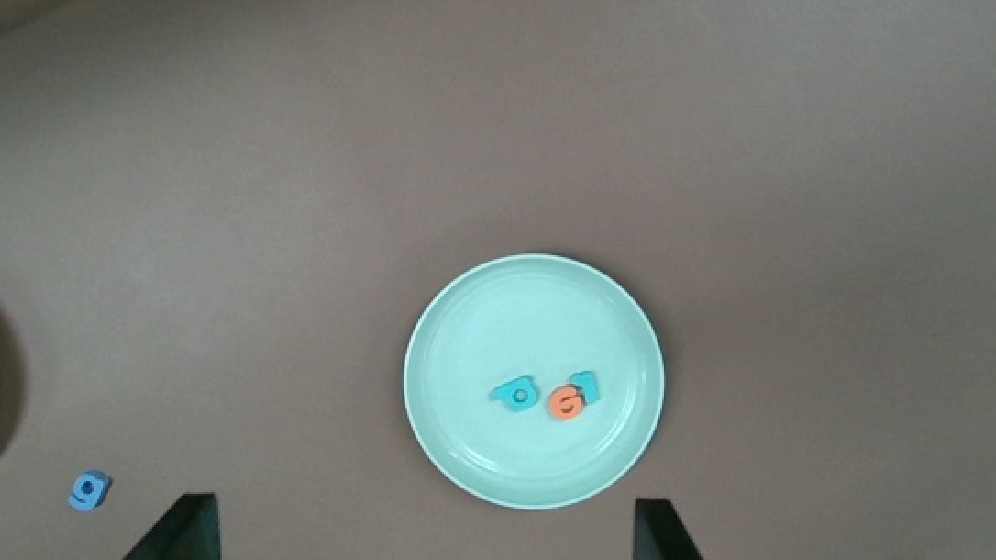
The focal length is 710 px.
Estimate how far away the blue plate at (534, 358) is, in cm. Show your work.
Physical span ≈ 19.9 cm
Edge pixels: (404, 380), (663, 380)
Span in the image = 663 - 404 = 259 px
Distance from the camera = focal length * physical span / span in the image = 710 * 19.9 / 259 = 54.6 cm
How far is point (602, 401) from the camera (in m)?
0.561
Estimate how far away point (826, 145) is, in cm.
54.4
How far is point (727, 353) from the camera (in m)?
0.559
